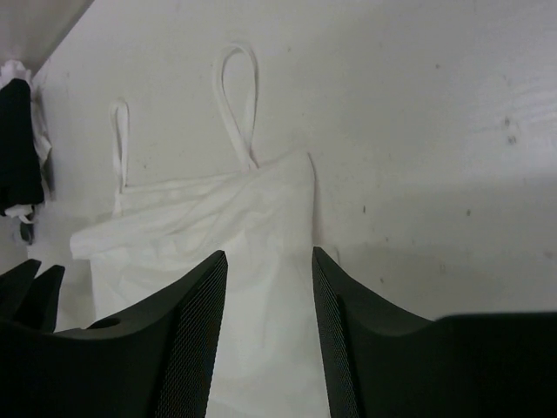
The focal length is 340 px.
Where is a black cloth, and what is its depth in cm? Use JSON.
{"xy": [20, 167], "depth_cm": 48.8}
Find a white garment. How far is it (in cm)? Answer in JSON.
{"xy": [254, 213], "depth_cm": 24.5}
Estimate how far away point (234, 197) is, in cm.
25.7
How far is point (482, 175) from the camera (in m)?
0.15
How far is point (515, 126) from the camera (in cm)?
14.3
